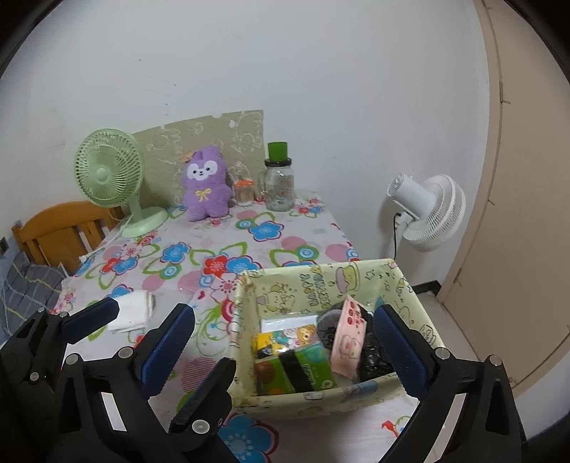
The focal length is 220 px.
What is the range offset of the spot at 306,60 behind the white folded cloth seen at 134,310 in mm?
207
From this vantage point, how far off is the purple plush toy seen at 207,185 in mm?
565
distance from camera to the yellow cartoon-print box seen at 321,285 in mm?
269
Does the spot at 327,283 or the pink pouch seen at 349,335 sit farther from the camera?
spot at 327,283
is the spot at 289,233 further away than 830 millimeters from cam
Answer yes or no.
no
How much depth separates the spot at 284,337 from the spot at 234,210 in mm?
379
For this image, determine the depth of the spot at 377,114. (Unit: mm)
612
